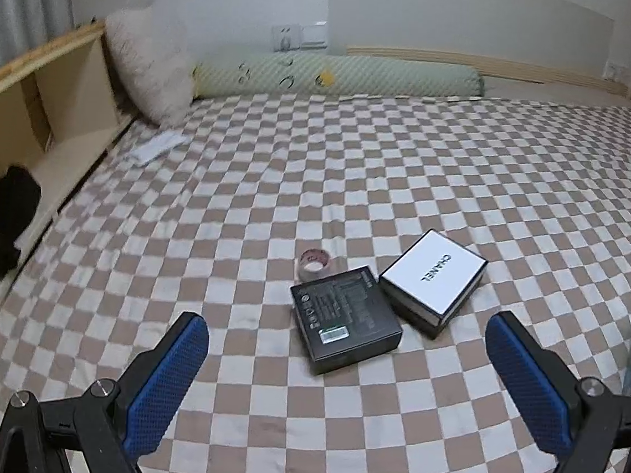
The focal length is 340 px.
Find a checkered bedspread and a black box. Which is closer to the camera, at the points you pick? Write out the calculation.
Checkered bedspread: pixel (407, 452), depth ≈ 27.5 cm
Black box: pixel (348, 322), depth ≈ 35.6 cm
Comparison: 27.5 < 35.6
Answer: checkered bedspread
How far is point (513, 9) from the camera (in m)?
0.906
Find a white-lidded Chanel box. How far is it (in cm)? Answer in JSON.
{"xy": [429, 282], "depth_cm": 39.0}
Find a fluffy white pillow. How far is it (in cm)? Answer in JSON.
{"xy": [154, 72], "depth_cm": 67.6}
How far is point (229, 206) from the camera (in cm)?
55.2
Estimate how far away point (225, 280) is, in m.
0.438
